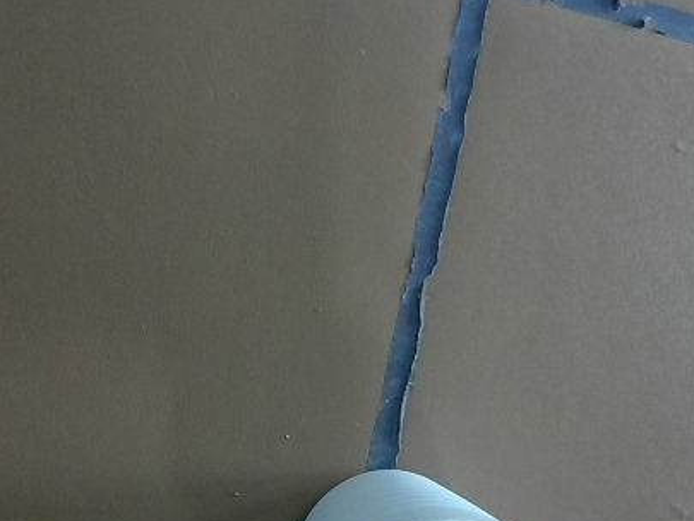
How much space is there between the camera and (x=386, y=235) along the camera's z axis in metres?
0.26

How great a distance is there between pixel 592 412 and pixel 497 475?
3.9 cm

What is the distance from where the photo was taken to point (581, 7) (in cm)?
26.1

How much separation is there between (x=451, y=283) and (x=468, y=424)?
47 mm

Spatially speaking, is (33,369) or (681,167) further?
(681,167)

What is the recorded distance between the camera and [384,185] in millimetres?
255

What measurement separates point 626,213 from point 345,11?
11.4 centimetres

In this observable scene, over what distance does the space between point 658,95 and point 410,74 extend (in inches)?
3.39

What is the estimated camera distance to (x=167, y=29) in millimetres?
248

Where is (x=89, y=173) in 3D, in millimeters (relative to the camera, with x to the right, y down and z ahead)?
(-77, -26, 246)

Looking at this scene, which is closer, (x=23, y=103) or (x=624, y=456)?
(x=23, y=103)

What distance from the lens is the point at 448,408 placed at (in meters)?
0.26

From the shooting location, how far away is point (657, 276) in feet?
0.87

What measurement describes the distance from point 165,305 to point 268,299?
0.03 metres

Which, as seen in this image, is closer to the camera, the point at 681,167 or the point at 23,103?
the point at 23,103

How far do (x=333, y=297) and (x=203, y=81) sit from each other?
0.08m

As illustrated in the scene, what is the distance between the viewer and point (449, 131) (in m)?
0.26

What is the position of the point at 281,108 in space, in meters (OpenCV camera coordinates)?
(-0.020, -0.047, 0.252)

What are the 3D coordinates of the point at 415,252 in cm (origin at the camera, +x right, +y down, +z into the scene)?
(2.2, -0.2, 25.6)

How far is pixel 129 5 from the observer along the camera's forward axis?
0.25 meters

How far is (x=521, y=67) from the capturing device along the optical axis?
259 millimetres
